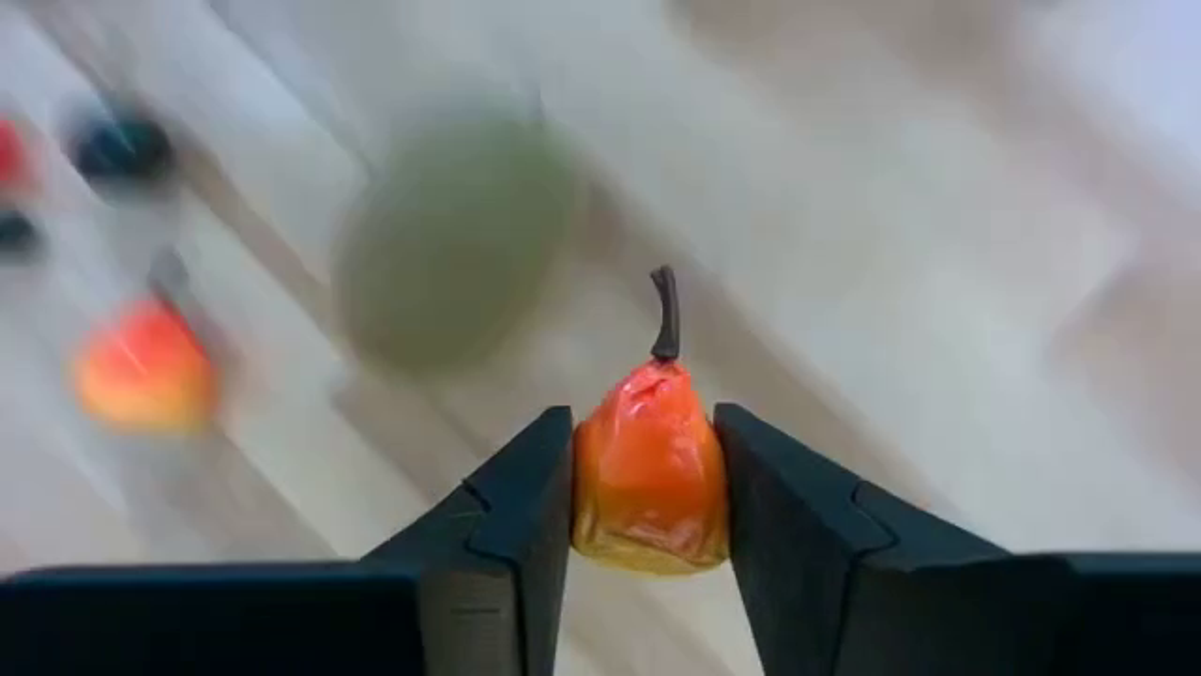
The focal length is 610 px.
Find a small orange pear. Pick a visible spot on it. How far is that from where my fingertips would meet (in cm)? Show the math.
Where the fingertips would meet: at (655, 440), depth ~ 10.9 cm
Small orange pear: at (652, 472), depth ~ 9.0 cm
Ahead = object depth - fingertip depth = 9.0 - 10.9 = -1.9 cm
Right of the fingertips ~ -0.2 cm
Down from the fingertips ~ 0.2 cm
Total distance = sqrt(ahead**2 + right**2 + down**2) = sqrt((-1.9)**2 + (-0.2)**2 + 0.2**2) = 1.9 cm
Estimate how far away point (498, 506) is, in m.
0.069
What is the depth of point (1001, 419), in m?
0.157
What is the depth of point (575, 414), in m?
0.170
